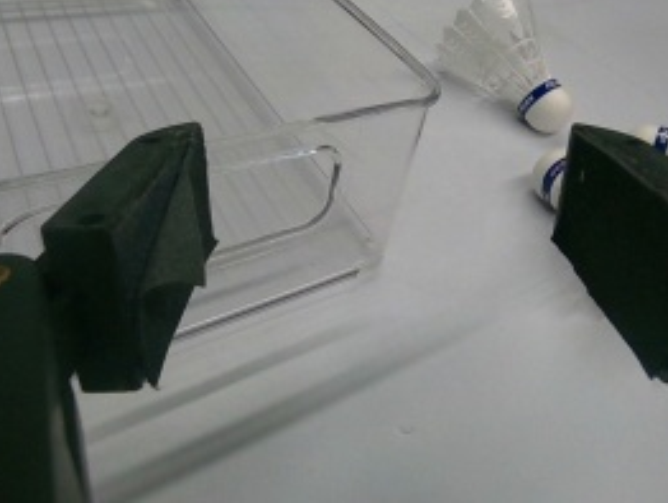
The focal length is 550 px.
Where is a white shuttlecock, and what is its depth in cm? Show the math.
Location: (488, 49)
Edge pixels: (472, 2), (523, 119)
Apparent size = sqrt((523 - 472)^2 + (119 - 2)^2) = 128 px
Physical size ≈ 6.9 cm
Depth = focal length * physical size / apparent size = 550 * 6.9 / 128 = 29.6 cm
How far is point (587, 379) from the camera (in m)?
0.19
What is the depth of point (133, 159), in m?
0.09
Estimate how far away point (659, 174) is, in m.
0.09
